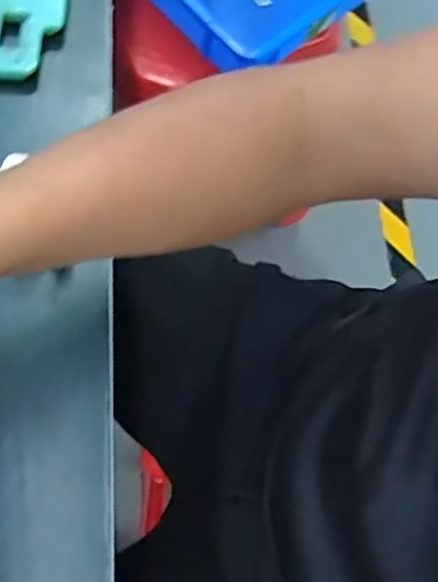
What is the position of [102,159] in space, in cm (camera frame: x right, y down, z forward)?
(-5.0, -5.6, 27.2)

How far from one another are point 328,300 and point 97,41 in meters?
0.28

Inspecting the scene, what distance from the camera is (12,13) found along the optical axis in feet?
1.47

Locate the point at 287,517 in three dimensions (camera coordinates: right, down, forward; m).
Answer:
(0.042, 0.144, 0.424)

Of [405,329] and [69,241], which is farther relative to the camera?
[405,329]

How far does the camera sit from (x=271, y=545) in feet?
1.45

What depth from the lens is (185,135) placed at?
0.939 feet

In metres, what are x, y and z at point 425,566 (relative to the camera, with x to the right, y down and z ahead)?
(0.092, 0.125, 0.311)

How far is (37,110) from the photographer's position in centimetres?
45.8

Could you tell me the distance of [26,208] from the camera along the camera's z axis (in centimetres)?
25.8

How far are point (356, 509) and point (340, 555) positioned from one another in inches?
1.03

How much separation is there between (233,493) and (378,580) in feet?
0.53

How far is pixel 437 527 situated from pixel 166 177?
7.89 inches

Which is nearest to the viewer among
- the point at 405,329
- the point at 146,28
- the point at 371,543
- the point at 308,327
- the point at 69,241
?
the point at 69,241

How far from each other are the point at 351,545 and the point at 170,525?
183 mm

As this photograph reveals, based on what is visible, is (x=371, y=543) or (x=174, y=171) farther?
(x=371, y=543)

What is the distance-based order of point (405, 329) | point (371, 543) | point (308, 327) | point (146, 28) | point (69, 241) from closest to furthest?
point (69, 241)
point (371, 543)
point (405, 329)
point (308, 327)
point (146, 28)

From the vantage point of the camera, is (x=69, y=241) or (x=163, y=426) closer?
(x=69, y=241)

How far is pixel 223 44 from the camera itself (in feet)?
2.35

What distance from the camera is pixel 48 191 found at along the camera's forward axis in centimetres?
26.1

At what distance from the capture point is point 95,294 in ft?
1.35

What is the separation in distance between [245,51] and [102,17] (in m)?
0.26

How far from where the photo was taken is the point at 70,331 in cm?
40.7
